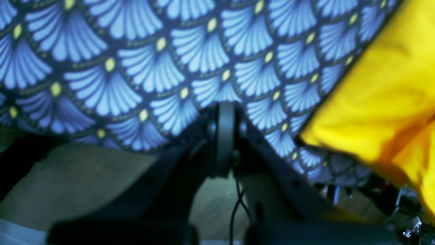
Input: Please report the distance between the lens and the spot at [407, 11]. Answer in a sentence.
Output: The spot at [407, 11] has a depth from the camera of 11.1 cm.
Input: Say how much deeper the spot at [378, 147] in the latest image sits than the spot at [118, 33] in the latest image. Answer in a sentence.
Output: How much farther the spot at [378, 147] in the latest image is than the spot at [118, 33] in the latest image from the camera: 5.4 cm.
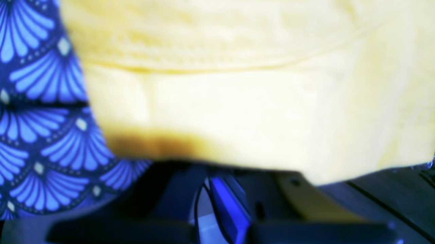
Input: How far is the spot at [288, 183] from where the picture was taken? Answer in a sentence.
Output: The camera is separated from the spot at [288, 183] by 6.7 cm.
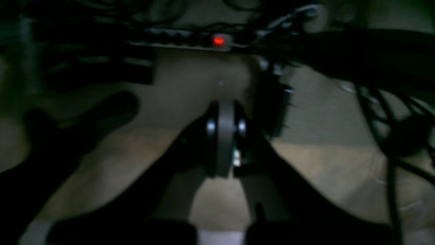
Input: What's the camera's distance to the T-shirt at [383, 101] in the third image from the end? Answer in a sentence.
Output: By my estimate, the T-shirt at [383, 101] in the third image from the end is 12.3 cm from the camera.
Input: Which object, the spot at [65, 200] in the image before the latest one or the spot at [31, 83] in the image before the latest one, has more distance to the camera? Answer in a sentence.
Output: Seen from the camera, of the spot at [65, 200] in the image before the latest one and the spot at [31, 83] in the image before the latest one the further one is the spot at [65, 200] in the image before the latest one.
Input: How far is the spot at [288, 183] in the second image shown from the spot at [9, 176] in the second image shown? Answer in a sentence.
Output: In the real scene, the spot at [288, 183] in the second image shown and the spot at [9, 176] in the second image shown are separated by 10.9 cm, point to point.
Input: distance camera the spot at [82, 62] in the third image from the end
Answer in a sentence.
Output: Measured from the camera, the spot at [82, 62] in the third image from the end is 8.4 cm away.
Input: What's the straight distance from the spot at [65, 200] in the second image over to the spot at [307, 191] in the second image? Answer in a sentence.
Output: The spot at [65, 200] in the second image and the spot at [307, 191] in the second image are 10.5 cm apart.
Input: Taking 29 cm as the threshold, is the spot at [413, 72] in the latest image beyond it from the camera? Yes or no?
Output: no
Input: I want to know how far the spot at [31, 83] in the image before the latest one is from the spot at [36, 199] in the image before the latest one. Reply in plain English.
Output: Straight-line distance, the spot at [31, 83] in the image before the latest one to the spot at [36, 199] in the image before the latest one: 5.2 cm.
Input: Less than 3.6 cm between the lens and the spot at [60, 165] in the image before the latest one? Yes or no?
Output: no
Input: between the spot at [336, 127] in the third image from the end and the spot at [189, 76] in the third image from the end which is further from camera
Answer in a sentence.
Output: Of the spot at [336, 127] in the third image from the end and the spot at [189, 76] in the third image from the end, the one with the larger depth is the spot at [336, 127] in the third image from the end.
